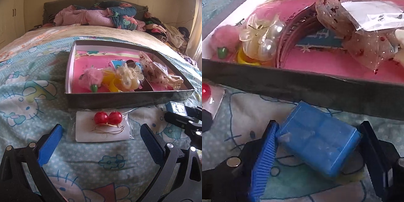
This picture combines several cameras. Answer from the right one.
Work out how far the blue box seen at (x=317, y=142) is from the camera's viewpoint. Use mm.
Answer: 100
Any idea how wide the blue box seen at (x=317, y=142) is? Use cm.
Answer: 3.0
